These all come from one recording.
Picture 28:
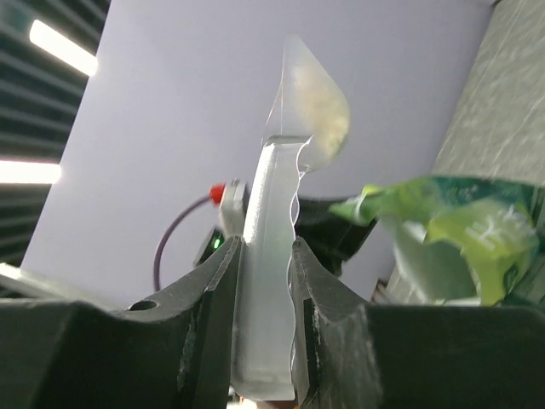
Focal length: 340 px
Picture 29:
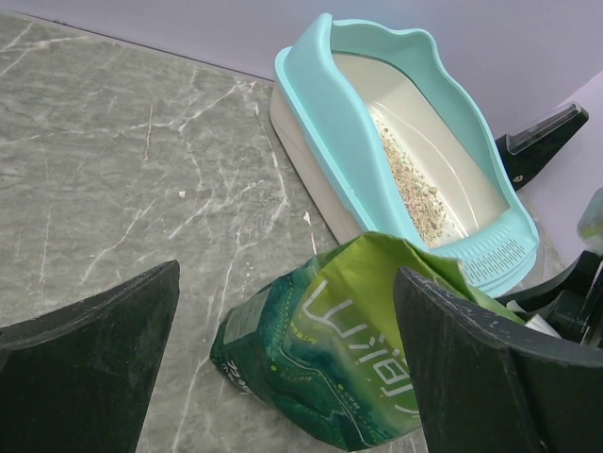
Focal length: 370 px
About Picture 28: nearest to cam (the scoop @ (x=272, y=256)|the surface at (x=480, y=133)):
scoop @ (x=272, y=256)
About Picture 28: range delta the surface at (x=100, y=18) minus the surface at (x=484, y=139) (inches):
98
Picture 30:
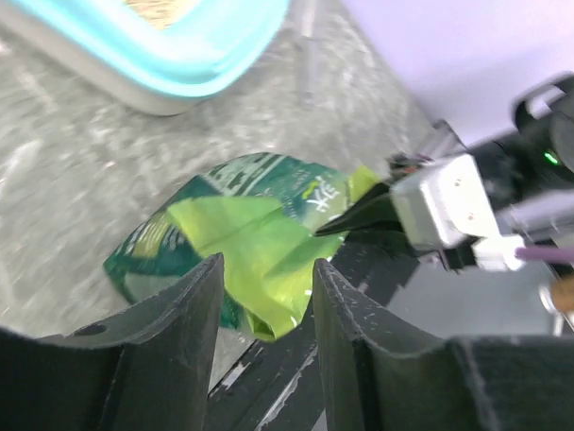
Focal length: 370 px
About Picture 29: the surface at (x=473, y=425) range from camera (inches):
3
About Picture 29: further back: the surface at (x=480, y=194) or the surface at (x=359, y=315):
surface at (x=480, y=194)
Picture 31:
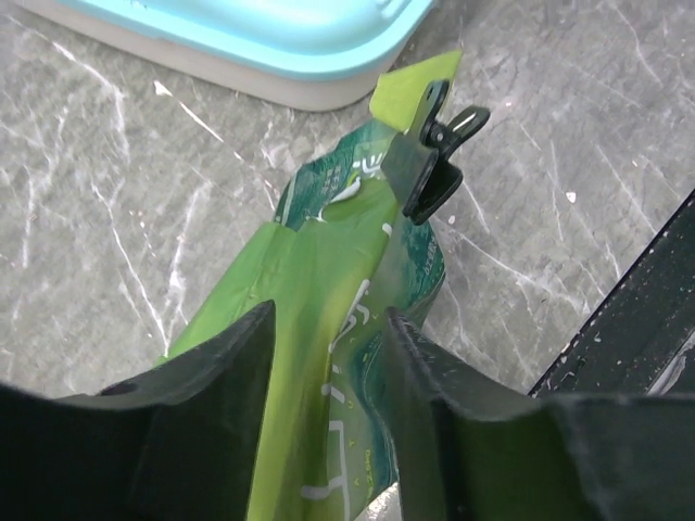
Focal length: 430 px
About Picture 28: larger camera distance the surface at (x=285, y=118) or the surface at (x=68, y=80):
surface at (x=68, y=80)
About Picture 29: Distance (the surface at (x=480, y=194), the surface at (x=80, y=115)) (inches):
25
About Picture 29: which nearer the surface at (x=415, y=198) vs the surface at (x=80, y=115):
surface at (x=80, y=115)
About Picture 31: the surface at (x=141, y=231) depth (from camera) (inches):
14
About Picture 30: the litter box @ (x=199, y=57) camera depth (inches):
15
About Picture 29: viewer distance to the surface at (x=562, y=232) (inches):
32
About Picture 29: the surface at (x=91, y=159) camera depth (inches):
17
